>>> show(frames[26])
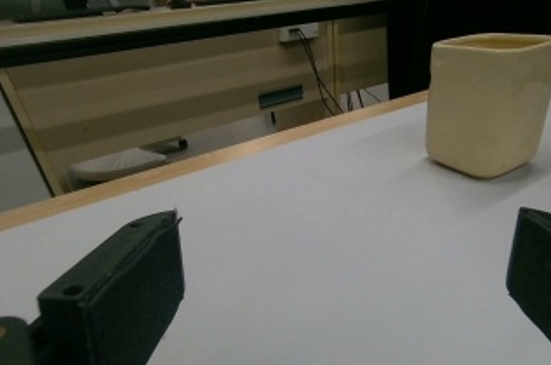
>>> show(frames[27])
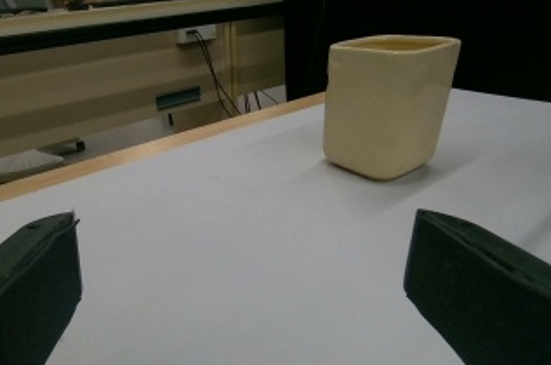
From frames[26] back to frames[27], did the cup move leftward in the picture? yes
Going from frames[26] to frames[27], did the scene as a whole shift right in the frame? no
